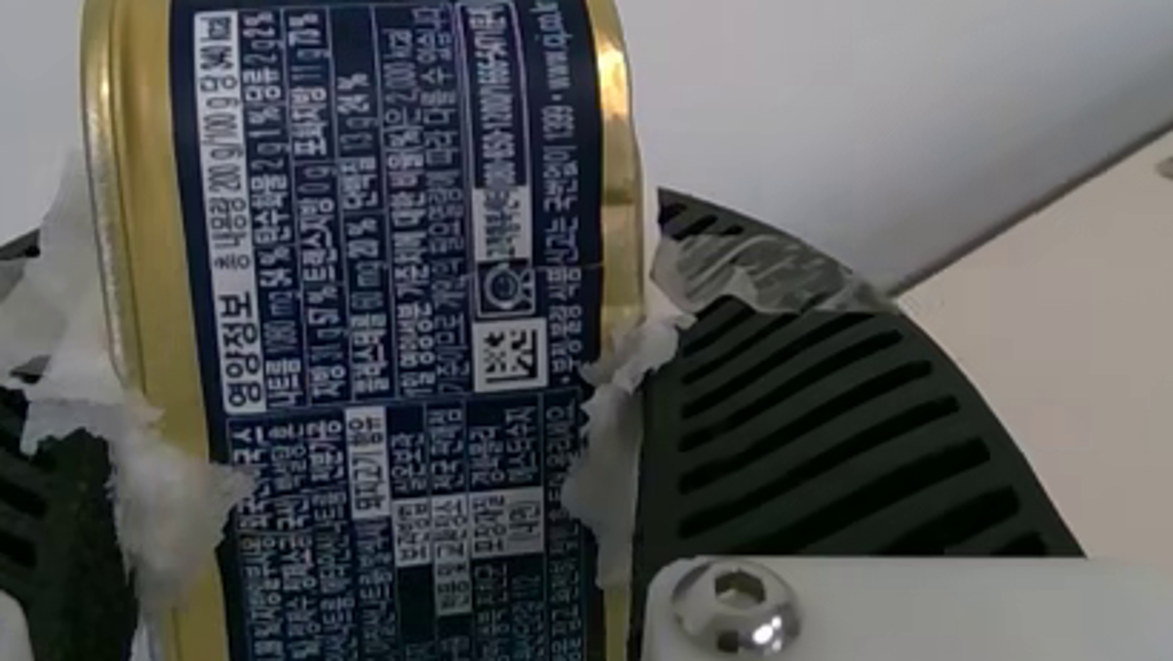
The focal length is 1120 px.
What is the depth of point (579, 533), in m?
0.106
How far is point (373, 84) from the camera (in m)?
0.097
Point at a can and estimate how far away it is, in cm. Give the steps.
Pixel: (367, 210)
Edges: (159, 408), (599, 353)
Span in pixels = sqrt((599 - 159)**2 + (408 - 353)**2) = 443 px
Real span ~ 4.0 cm
Depth = focal length * real span / span in pixels = 1120 * 4.0 / 443 = 10.1 cm
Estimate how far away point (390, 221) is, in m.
0.098
